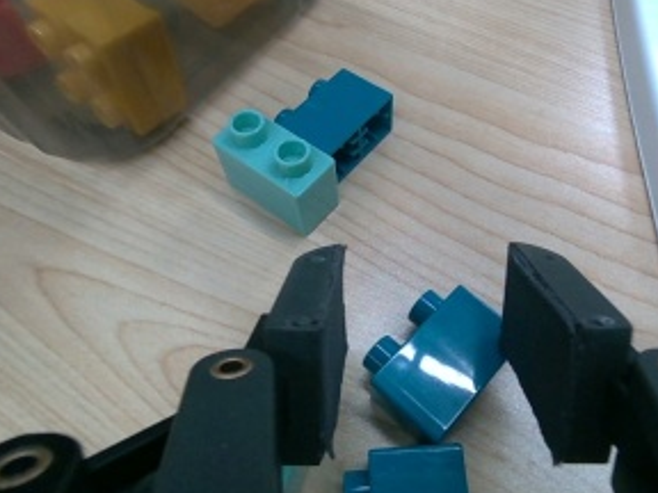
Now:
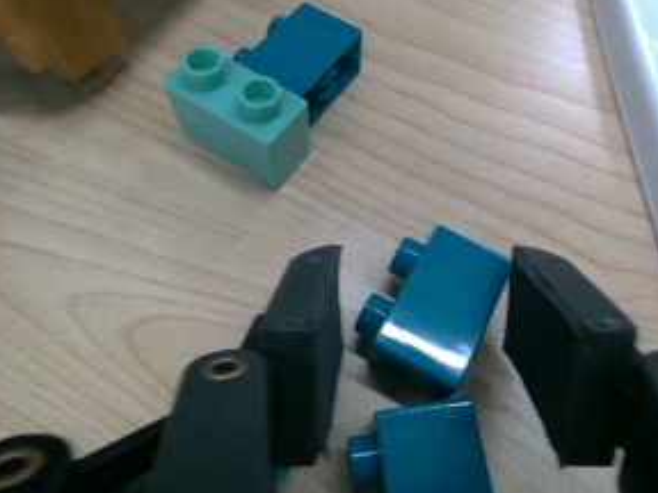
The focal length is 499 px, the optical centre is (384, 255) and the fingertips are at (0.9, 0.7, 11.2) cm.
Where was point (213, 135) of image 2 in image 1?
[252, 187]
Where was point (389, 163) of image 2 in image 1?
[411, 215]
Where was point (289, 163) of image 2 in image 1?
[317, 213]
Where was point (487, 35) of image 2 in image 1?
[517, 96]
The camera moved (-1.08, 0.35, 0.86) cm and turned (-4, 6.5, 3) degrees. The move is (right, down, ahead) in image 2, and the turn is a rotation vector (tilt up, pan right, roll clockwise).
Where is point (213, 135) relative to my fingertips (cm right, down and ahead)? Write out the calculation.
Match in image 1: (252, 187)
Lens distortion: small
With the camera's turn undone = (252, 187) rotated by (4, -6.5, -3) degrees = (183, 157)
Parallax in x = 183 - 213 = -30 px
Pixels from centre = 183 - 384 = -201 px
Depth = (focal length * move right - pixels from centre * move ahead) / parallax = (499 * (-1.08) - (-201) * 0.86) / (-30) = (-538.92 - (-172.86)) / (-30) = -366.06 / (-30) = 12.2 cm
Right of the camera = (x - centre x) * depth / focal length = (213 - 384) * 12.2 / 499 = -4.2 cm
Down from the camera = (y - centre y) * depth / focal length = (135 - 255) * 12.2 / 499 = -2.9 cm
From the fingertips = (right, down, depth) - fingertips = (-4.2, -2.9, 12.2) - (0.9, 0.7, 11.2) = (-5.1, -3.6, 1.0) cm
Would the fingertips close on that exact spot? no
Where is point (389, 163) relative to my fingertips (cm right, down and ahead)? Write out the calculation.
Match in image 1: (411, 215)
Lens distortion: small
With the camera's turn undone = (411, 215) rotated by (4, -6.5, -3) degrees = (351, 180)
Parallax in x = 351 - 389 = -38 px
Pixels from centre = 351 - 384 = -33 px
Depth = (focal length * move right - pixels from centre * move ahead) / parallax = (499 * (-1.08) - (-33) * 0.86) / (-38) = (-538.92 - (-28.38)) / (-38) = -510.54 / (-38) = 13.4 cm
Right of the camera = (x - centre x) * depth / focal length = (389 - 384) * 13.4 / 499 = 0.1 cm
Down from the camera = (y - centre y) * depth / focal length = (163 - 255) * 13.4 / 499 = -2.5 cm
From the fingertips = (right, down, depth) - fingertips = (0.1, -2.5, 13.4) - (0.9, 0.7, 11.2) = (-0.8, -3.2, 2.2) cm
Would the fingertips close on that exact spot? no
